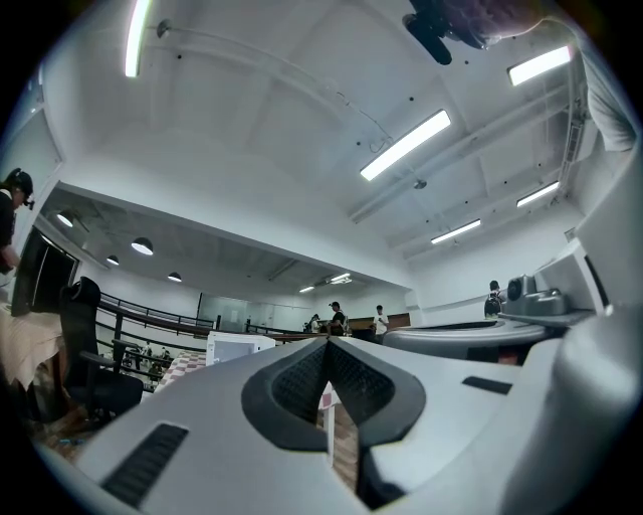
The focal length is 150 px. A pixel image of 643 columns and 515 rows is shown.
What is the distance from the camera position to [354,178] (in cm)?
270.7

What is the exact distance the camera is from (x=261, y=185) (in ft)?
7.42

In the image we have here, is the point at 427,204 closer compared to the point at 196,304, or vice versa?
the point at 427,204

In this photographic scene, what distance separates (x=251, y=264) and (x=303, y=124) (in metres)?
4.97

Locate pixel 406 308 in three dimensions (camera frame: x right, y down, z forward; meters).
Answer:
(2.720, 1.604, 4.567)

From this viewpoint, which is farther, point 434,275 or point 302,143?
point 434,275

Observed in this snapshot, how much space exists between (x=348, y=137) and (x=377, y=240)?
2.58 metres

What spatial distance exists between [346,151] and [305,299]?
582.6cm

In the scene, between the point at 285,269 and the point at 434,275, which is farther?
the point at 285,269

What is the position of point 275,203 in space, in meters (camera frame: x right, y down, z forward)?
(-0.790, -0.918, 2.326)

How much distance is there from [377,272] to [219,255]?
539.4 cm

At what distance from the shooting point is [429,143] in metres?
1.78

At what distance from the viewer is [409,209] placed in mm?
3191

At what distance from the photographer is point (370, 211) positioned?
10.358 feet

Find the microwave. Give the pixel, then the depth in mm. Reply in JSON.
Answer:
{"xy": [236, 348], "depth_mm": 988}

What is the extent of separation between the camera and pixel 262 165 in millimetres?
2365

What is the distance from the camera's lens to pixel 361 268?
10.108ft

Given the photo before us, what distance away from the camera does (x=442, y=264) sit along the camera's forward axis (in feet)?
12.70
